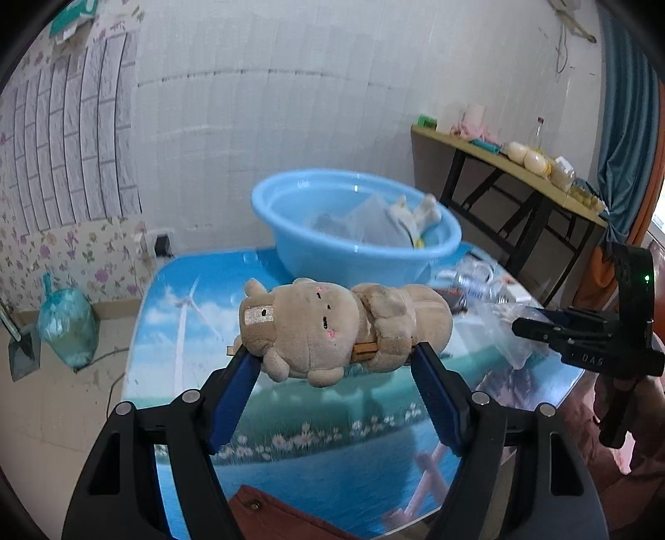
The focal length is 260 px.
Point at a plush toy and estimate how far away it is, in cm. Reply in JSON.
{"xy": [306, 327], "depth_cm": 9.8}
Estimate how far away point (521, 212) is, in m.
0.626
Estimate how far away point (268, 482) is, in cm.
12.9
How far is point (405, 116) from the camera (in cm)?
71.5
